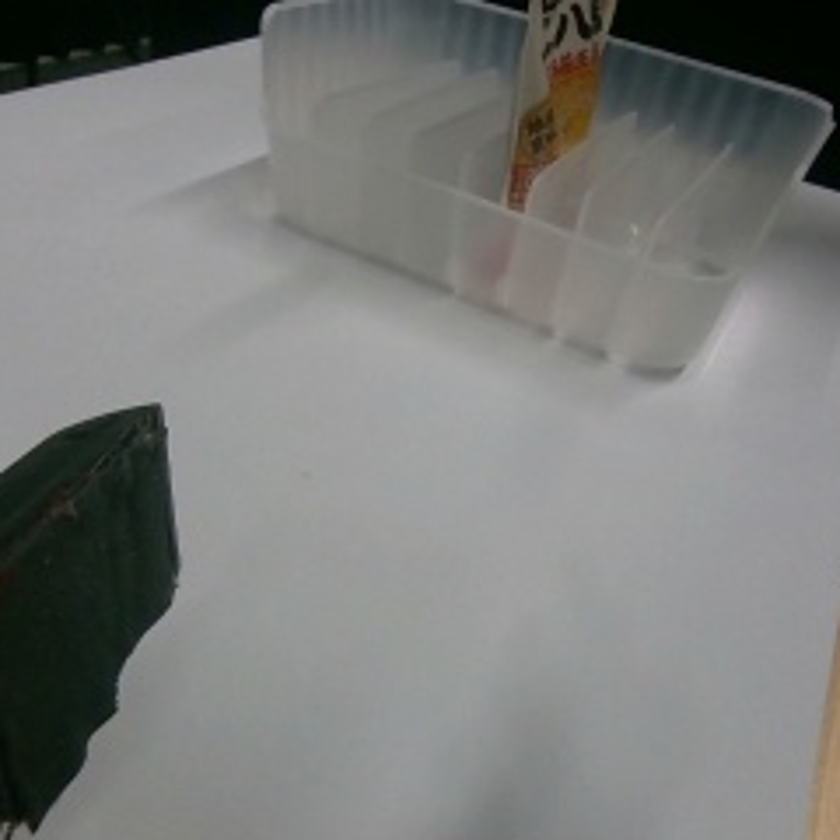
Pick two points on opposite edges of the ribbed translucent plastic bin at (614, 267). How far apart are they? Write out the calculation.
Actual size ≈ 24.4 cm
Edge pixels: (267, 94), (756, 241)
Size in pixels = √((756 − 267)² + (241 − 94)²) = 511 px
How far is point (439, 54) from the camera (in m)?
0.422
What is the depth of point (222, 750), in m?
0.172
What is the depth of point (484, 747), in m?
0.182
